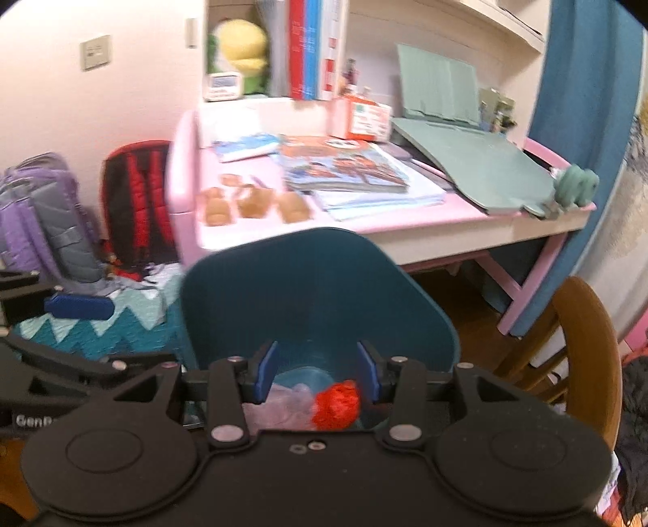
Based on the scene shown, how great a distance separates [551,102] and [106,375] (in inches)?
49.46

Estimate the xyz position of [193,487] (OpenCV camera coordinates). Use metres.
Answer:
(-0.022, 0.037, 0.040)

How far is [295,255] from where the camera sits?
0.346 metres

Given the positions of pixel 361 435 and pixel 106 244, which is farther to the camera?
pixel 106 244

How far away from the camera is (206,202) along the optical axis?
0.358m

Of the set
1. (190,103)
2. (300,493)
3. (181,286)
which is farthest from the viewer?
(190,103)

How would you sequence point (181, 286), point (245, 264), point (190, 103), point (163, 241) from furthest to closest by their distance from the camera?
1. point (163, 241)
2. point (190, 103)
3. point (245, 264)
4. point (181, 286)

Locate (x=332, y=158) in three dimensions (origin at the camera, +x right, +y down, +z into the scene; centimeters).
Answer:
(2.1, -19.6, 47.7)

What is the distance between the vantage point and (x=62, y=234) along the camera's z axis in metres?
0.542

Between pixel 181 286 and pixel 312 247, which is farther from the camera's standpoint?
pixel 312 247

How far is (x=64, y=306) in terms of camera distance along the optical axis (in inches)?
5.70

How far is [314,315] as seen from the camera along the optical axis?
16.61 inches

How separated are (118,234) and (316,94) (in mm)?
619

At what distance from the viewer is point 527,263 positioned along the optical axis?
1011 millimetres

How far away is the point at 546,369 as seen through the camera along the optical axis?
0.317 m

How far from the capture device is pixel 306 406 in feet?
1.377

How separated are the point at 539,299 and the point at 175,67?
1.459 meters

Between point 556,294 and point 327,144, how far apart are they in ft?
1.562

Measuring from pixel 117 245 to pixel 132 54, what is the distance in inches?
20.59

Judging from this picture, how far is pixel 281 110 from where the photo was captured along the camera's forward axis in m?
0.560

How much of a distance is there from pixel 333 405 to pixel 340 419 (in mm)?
25

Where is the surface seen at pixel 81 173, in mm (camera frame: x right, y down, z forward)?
(-670, -290, 615)

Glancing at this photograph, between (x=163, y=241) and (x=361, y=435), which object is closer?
(x=361, y=435)
